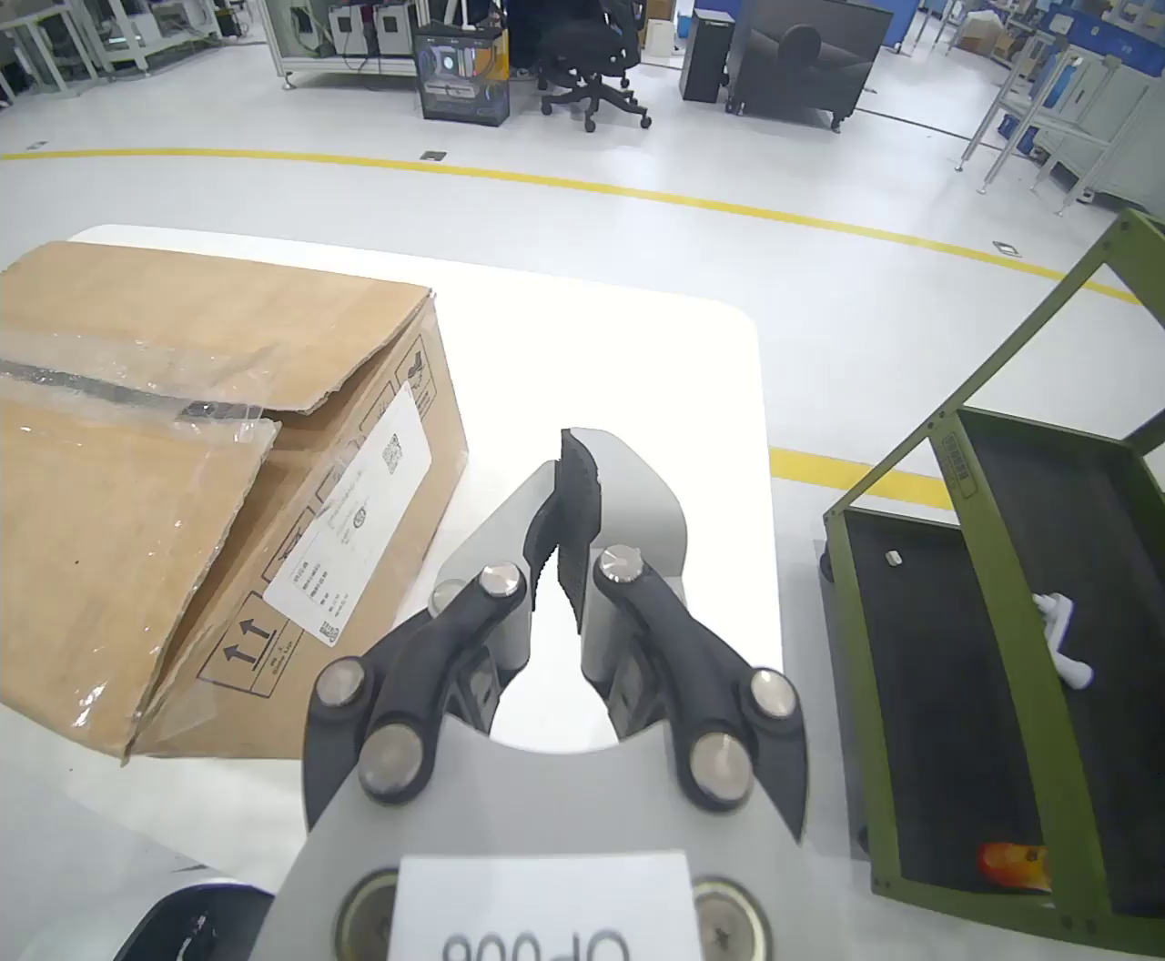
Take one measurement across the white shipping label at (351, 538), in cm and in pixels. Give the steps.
Actual span ≈ 13.0 cm
Edges: (296, 621), (423, 431)
Span in the image = √((423 − 296)² + (621 − 431)²) = 229 px
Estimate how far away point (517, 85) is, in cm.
276.0
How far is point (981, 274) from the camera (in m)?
1.750
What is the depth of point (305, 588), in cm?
20.5
